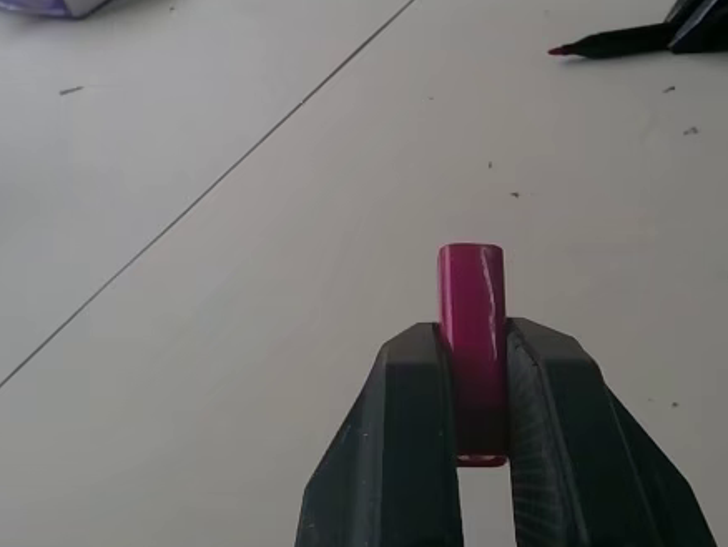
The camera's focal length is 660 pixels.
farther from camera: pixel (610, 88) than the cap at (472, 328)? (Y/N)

Y

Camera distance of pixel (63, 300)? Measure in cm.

Around 25.3 centimetres.

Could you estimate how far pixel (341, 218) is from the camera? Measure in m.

0.251 metres from the camera.

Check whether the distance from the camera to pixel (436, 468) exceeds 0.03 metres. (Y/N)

Y

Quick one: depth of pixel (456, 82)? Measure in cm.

29.5 centimetres.

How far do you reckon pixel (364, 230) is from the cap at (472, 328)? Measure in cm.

I'd say 15.3 centimetres.

